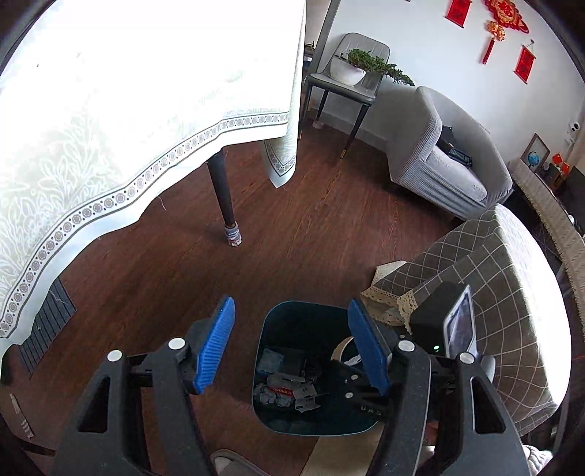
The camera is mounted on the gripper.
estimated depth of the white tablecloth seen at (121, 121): 13.0cm
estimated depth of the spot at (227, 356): 52.4cm
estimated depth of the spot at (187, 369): 6.7cm
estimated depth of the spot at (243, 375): 50.5cm
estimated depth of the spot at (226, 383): 47.8cm
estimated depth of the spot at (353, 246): 86.6cm
